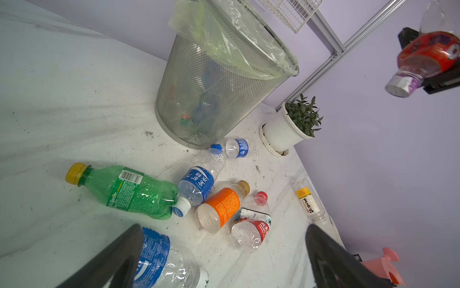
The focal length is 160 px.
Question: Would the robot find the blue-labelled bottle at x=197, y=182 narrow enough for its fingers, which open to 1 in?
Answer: No.

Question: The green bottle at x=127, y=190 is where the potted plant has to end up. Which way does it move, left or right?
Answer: Left.

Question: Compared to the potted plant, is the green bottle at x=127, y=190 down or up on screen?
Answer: Down.

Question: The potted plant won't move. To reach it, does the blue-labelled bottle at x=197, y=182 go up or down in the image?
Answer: Up.

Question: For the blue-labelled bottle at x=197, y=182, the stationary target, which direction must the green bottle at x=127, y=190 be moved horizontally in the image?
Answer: Right.

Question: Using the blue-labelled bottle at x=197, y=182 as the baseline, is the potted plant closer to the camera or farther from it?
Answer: Farther.

